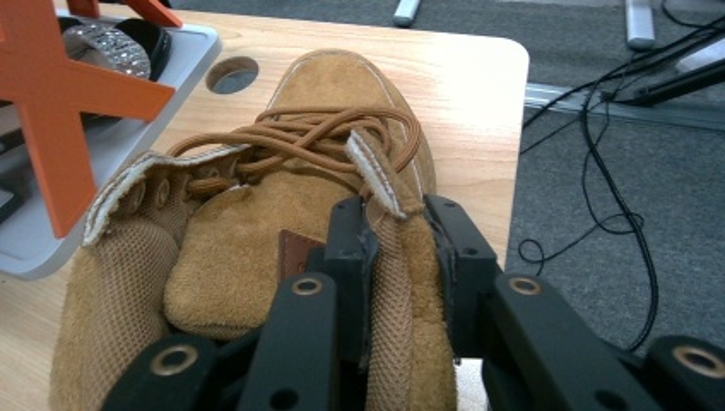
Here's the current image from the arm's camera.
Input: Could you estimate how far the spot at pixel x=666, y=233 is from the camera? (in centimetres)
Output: 85.5 centimeters.
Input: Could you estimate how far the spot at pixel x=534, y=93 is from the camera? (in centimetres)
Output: 110.0 centimeters.
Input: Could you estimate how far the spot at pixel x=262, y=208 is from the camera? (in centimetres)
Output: 13.7 centimeters.
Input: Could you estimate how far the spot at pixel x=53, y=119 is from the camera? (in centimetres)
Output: 22.7 centimeters.
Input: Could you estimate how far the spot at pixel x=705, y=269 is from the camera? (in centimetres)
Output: 80.6 centimeters.
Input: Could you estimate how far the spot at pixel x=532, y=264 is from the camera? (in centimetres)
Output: 86.0 centimeters.
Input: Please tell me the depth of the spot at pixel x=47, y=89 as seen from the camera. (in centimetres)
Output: Around 22.0 centimeters.
